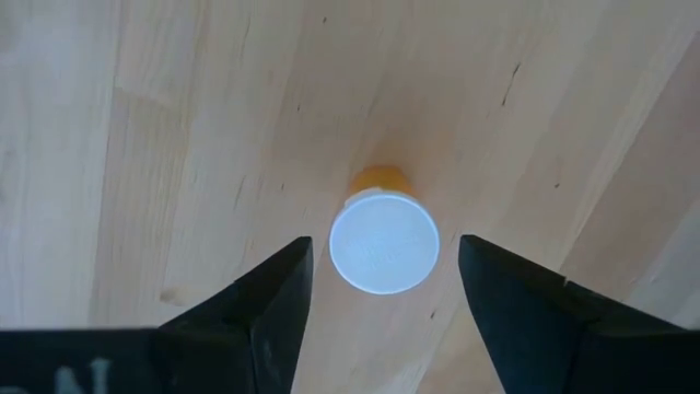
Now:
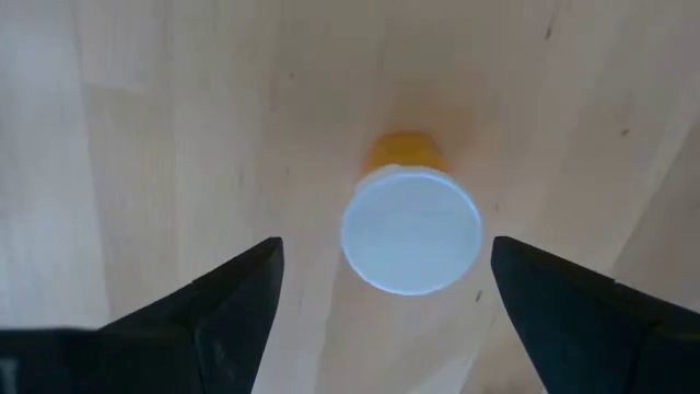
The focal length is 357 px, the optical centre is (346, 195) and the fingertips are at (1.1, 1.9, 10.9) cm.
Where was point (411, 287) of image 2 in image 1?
[383, 288]
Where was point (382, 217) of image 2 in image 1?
[365, 227]
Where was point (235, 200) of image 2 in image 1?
[234, 207]
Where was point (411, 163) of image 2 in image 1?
[391, 188]
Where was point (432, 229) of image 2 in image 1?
[402, 241]
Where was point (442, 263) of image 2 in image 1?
[407, 269]
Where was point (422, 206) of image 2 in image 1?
[396, 222]
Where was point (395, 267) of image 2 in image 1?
[371, 270]
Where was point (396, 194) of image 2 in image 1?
[377, 211]
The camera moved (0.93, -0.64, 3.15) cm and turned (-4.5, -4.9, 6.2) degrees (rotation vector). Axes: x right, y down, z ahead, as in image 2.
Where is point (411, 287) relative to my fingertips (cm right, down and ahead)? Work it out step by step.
Match in image 1: (383, 288)
Lens distortion: small
Without the rotation = (383, 288) rotated by (4.5, 4.9, -6.2) degrees = (422, 254)
Shift in y = 254 − 287 = -33 px
Pixels from centre = 254 − 195 = 59 px
Depth = (focal length × move down − pixels from centre × move ahead) ÷ shift = (357 × (-0.64) − 59 × 3.15) ÷ (-33) = (-228.48 − 185.85) ÷ (-33) = -414.33 ÷ (-33) = 12.6 cm
Right of the camera = (x − centre x) × depth ÷ focal length = (411 − 346) × 12.6 ÷ 357 = 2.3 cm
Down from the camera = (y − centre y) × depth ÷ focal length = (287 − 195) × 12.6 ÷ 357 = 3.2 cm
From the fingertips = (right, down, depth) − fingertips = (2.3, 3.2, 12.6) − (1.1, 1.9, 10.9) = (1.2, 1.3, 1.7) cm
Would the fingertips close on that exact spot? no
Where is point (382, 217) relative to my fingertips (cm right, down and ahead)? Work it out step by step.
Match in image 1: (365, 227)
Lens distortion: small
Without the rotation = (365, 227) rotated by (4.5, 4.9, -6.2) degrees = (398, 195)
Shift in y = 195 − 217 = -22 px
Pixels from centre = 195 − 195 = 0 px
Depth = (focal length × move down − pixels from centre × move ahead) ÷ shift = (357 × (-0.64) − 0 × 3.15) ÷ (-22) = (-228.48 − 0) ÷ (-22) = -228.48 ÷ (-22) = 10.4 cm
Right of the camera = (x − centre x) × depth ÷ focal length = (382 − 346) × 10.4 ÷ 357 = 1.0 cm
Down from the camera = (y − centre y) × depth ÷ focal length = (217 − 195) × 10.4 ÷ 357 = 0.6 cm
From the fingertips = (right, down, depth) − fingertips = (1.0, 0.6, 10.4) − (1.1, 1.9, 10.9) = (-0.1, -1.3, -0.5) cm
Would the fingertips close on that exact spot? maybe
